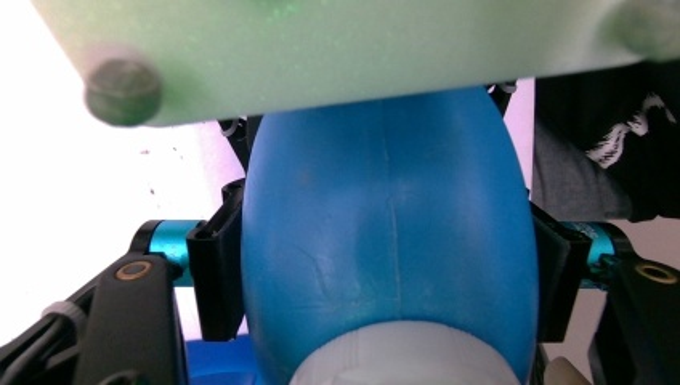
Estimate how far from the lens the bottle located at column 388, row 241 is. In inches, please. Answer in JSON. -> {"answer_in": 2.5}
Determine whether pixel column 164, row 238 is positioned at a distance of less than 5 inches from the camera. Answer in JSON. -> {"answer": true}
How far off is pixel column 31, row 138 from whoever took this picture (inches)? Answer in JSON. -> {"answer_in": 10.2}
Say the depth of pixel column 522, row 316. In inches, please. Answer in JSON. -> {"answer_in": 2.5}
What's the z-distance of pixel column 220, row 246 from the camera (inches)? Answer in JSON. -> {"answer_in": 3.1}
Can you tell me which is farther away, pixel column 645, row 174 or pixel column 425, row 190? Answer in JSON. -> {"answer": "pixel column 645, row 174"}
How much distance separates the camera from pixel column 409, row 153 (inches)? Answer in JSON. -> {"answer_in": 2.5}
